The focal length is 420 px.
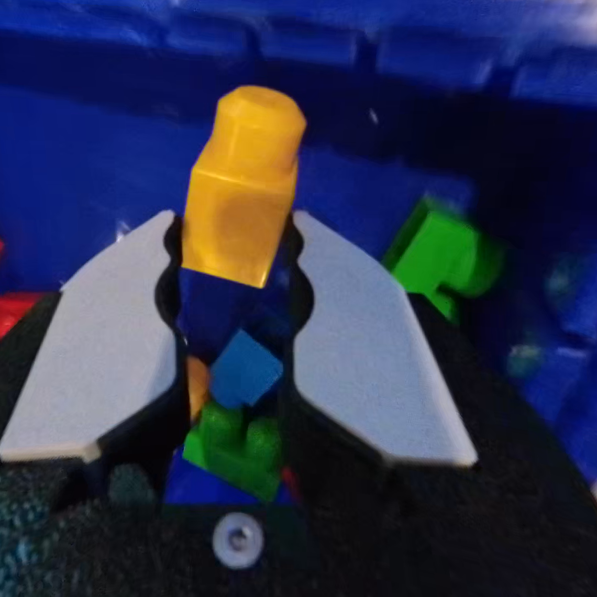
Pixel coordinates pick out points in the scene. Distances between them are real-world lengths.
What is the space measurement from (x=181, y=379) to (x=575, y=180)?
0.133m

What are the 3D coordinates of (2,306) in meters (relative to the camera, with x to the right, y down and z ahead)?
(-0.230, 0.006, 0.295)

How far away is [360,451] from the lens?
0.070 m

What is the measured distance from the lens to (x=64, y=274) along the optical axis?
295 mm

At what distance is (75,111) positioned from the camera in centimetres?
23.6

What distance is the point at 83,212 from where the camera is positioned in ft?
0.874

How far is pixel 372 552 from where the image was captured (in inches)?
2.15

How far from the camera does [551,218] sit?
15.0cm

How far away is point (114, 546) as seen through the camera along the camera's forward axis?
5.0 cm

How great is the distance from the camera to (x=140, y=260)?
0.323 feet

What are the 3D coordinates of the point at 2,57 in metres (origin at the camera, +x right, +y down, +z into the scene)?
(-0.197, -0.160, 0.234)

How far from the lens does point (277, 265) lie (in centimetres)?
23.8

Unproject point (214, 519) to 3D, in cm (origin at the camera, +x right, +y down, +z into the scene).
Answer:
(-1.1, 2.6, 5.4)
